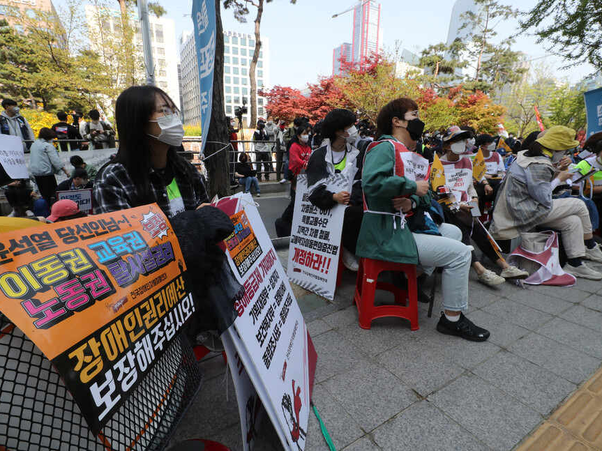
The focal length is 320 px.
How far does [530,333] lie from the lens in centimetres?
277

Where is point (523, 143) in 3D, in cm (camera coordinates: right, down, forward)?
(348, -129, 509)

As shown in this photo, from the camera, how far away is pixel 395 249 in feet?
8.36

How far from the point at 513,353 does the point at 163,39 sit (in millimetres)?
80630

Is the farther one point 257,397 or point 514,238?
point 514,238

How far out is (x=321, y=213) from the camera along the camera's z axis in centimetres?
342

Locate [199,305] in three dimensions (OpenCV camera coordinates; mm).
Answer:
(-407, 320, 1256)

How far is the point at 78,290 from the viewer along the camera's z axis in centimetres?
78

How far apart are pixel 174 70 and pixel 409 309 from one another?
71.9 m

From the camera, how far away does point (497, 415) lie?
1890 mm

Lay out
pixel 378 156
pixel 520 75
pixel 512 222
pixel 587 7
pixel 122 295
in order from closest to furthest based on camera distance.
pixel 122 295
pixel 378 156
pixel 512 222
pixel 587 7
pixel 520 75

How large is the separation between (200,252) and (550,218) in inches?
176

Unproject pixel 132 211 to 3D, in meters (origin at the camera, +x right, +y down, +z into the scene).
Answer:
(-0.59, -0.05, 1.10)

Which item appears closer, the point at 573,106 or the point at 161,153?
the point at 161,153

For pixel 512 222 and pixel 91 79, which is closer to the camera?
pixel 512 222

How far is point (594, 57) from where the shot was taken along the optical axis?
931cm

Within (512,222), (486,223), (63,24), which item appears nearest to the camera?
(512,222)

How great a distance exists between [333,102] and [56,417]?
19.2m

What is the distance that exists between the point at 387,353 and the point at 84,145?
8.88 m

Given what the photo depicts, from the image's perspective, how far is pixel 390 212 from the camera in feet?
8.53

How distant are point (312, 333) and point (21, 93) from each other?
109 feet

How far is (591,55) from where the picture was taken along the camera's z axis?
929 cm

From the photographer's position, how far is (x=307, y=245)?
357 centimetres
